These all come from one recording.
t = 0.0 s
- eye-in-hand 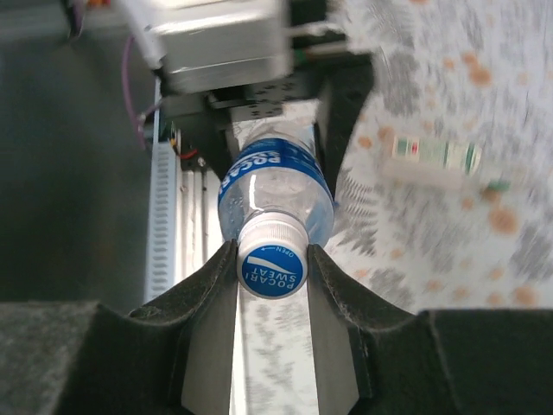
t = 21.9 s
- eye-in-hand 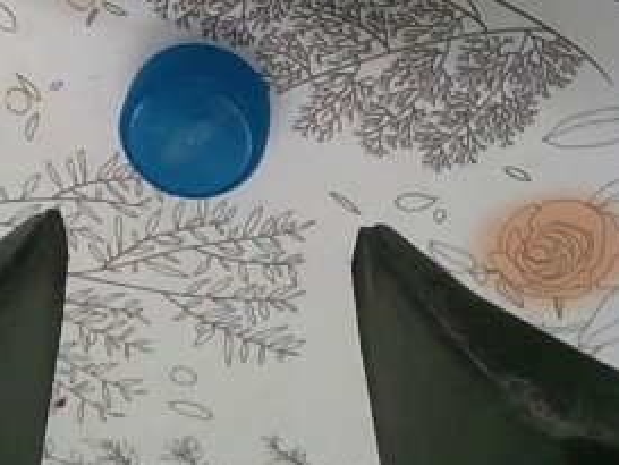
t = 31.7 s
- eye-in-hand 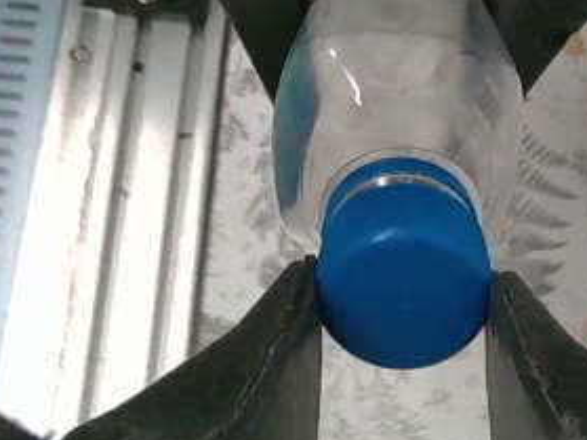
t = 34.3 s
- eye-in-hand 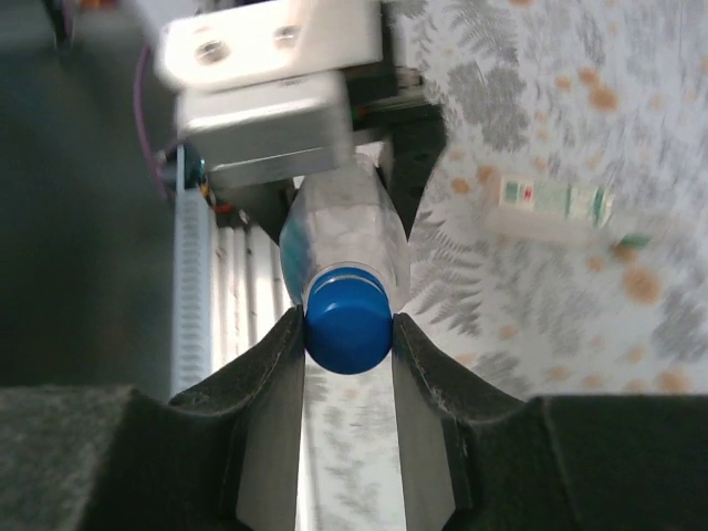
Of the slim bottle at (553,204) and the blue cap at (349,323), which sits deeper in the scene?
slim bottle
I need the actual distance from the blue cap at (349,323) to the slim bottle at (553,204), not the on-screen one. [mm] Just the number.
390
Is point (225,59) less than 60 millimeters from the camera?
no
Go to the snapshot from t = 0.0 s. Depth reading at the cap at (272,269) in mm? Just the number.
110
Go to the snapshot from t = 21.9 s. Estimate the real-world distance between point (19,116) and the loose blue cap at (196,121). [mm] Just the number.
44
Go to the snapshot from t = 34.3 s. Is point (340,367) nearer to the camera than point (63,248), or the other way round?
point (340,367)
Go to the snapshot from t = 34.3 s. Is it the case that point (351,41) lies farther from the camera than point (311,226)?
no
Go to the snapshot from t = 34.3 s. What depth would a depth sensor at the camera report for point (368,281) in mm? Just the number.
152
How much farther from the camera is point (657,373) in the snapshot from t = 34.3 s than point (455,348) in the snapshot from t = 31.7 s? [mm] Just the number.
300
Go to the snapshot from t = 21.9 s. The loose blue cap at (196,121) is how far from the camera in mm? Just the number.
173
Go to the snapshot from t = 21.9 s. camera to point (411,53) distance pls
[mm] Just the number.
181
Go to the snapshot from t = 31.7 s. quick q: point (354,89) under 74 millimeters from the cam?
no
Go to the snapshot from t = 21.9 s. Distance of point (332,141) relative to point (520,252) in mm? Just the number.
50
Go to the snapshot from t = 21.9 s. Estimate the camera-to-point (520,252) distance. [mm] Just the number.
206
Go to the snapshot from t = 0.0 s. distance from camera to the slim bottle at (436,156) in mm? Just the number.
457
